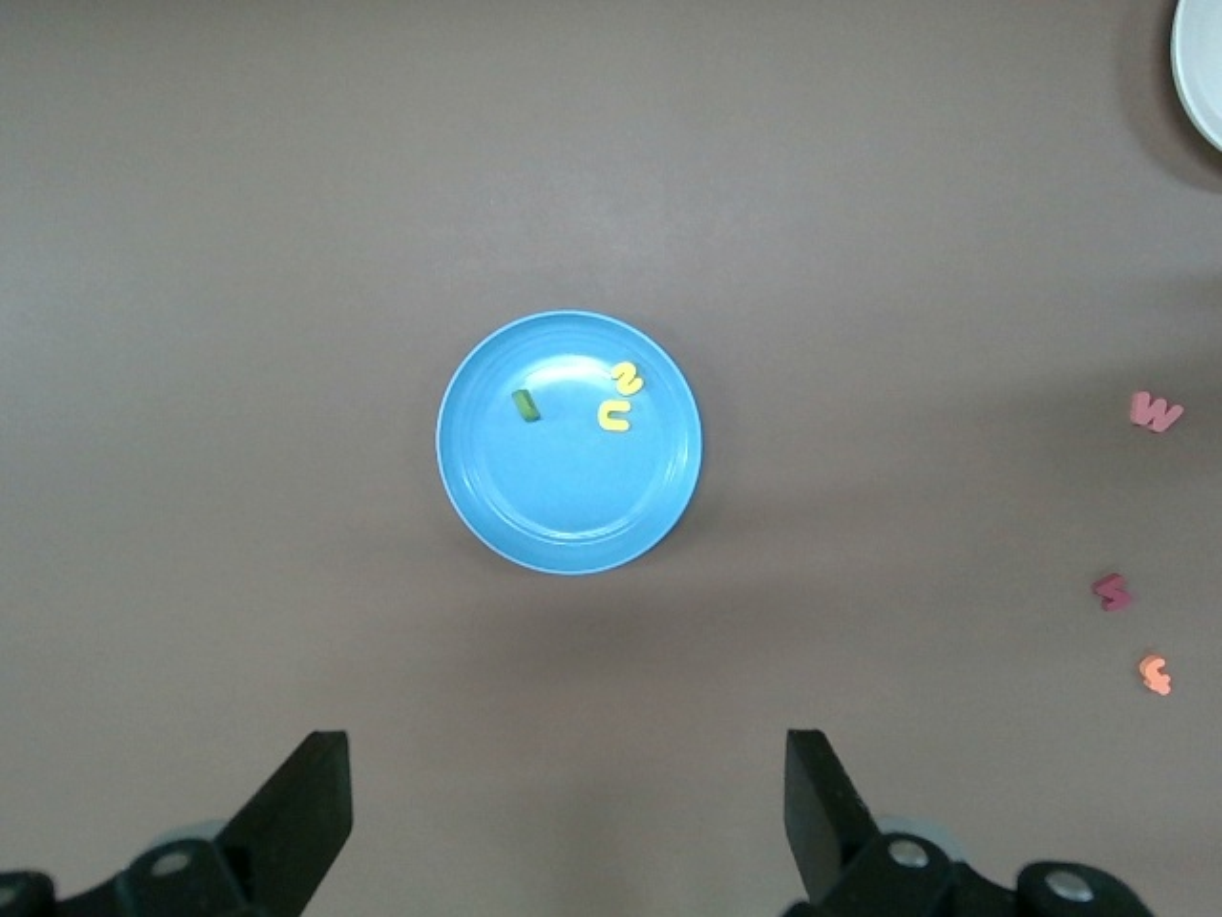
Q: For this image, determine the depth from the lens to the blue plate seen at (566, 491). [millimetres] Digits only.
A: 570
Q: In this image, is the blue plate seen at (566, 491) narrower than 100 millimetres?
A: nope
